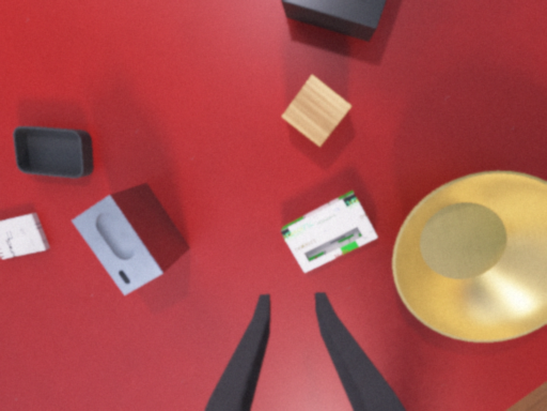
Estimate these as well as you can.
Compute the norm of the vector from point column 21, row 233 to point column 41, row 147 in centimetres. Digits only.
8.7

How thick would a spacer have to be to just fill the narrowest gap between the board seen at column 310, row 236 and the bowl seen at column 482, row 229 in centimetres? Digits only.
1.9

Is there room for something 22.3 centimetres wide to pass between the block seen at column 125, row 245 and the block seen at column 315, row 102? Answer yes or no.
no

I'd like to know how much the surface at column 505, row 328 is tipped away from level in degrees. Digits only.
67

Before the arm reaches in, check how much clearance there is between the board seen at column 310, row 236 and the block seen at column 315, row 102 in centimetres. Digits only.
4.6

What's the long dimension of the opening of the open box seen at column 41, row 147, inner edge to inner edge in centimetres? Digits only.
6.1

